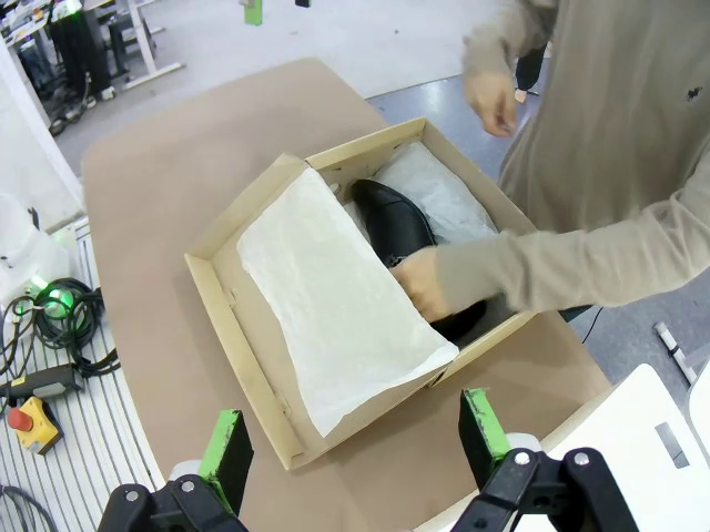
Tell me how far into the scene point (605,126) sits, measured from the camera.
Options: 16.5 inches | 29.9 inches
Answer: 16.5 inches
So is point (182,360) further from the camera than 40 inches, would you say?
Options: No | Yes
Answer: No
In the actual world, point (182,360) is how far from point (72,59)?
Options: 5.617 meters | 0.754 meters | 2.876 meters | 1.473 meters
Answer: 2.876 meters
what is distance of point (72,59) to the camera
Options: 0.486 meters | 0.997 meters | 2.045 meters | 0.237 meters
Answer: 2.045 meters
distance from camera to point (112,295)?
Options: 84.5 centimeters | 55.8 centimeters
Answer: 55.8 centimeters
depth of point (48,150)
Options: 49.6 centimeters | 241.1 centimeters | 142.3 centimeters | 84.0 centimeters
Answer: 142.3 centimeters
